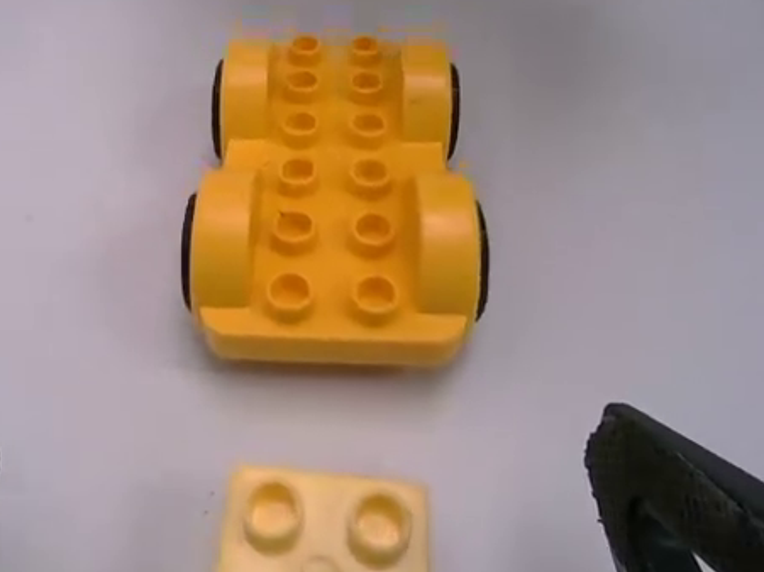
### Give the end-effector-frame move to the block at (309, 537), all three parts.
0.3 cm to the right; 1.8 cm down; 0.2 cm back

